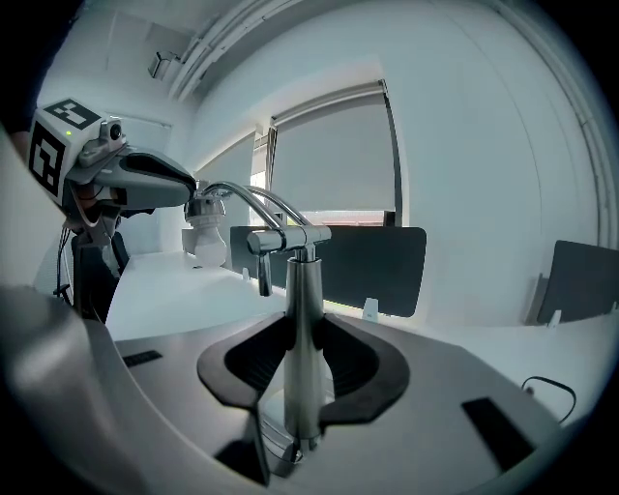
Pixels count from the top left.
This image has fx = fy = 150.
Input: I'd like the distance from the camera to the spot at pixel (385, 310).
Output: 0.36 m
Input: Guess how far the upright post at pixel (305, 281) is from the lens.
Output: 0.09 m
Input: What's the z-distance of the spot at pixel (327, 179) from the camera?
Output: 0.71 m
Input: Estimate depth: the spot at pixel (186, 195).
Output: 0.13 m
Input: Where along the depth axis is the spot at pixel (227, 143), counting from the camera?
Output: 1.01 m
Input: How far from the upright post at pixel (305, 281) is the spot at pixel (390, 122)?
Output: 0.84 m
